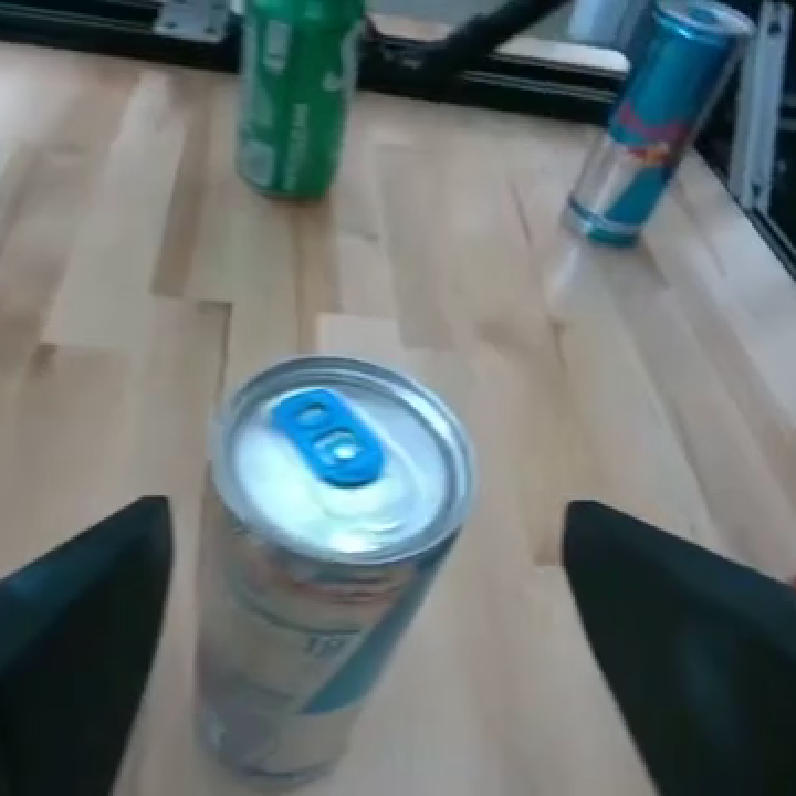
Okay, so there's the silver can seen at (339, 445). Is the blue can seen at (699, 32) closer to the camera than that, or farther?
farther
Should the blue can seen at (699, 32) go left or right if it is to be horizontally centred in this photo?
left
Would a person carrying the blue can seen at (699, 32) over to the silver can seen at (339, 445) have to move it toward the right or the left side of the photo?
left
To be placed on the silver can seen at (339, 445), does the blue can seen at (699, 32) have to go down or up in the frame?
down
